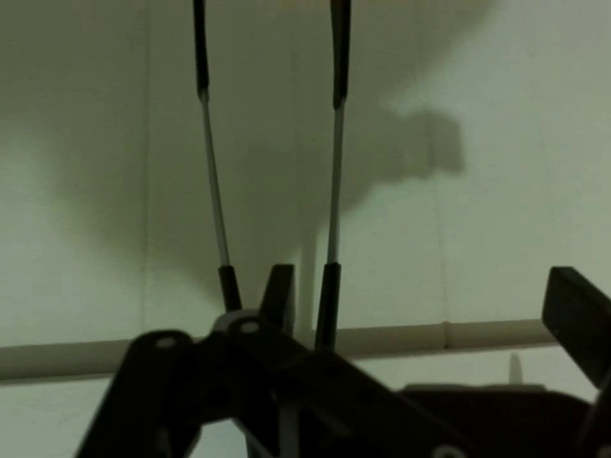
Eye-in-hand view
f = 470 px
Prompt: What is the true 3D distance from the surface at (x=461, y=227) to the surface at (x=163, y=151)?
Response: In the real scene, the surface at (x=461, y=227) and the surface at (x=163, y=151) are separated by 18.1 centimetres, point to point.

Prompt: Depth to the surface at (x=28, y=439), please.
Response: The photo places the surface at (x=28, y=439) at a depth of 21.7 centimetres.

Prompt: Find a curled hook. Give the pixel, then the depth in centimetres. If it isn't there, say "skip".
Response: skip

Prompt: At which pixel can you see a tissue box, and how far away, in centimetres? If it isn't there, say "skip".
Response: skip

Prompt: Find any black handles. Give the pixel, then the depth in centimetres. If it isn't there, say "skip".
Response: (x=330, y=293), 24.7 centimetres

